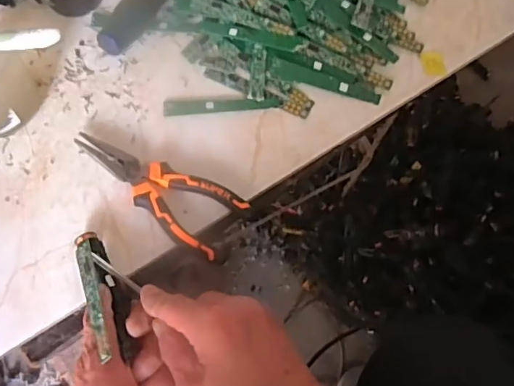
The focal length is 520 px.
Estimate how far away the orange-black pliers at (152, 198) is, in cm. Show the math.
Opposite edges: (79, 132), (224, 260)
True size across the view ~ 15.7 cm
Apparent size = sqrt((224 - 79)**2 + (260 - 132)**2) = 193 px
Distance from the camera = focal length * true size / apparent size = 520 * 15.7 / 193 = 42.3 cm
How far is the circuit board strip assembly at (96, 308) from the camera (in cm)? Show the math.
Opposite edges: (95, 233), (122, 359)
True size across the view ~ 9.2 cm
Apparent size = sqrt((122 - 95)**2 + (359 - 233)**2) = 129 px
Distance from the camera = focal length * true size / apparent size = 520 * 9.2 / 129 = 37.1 cm
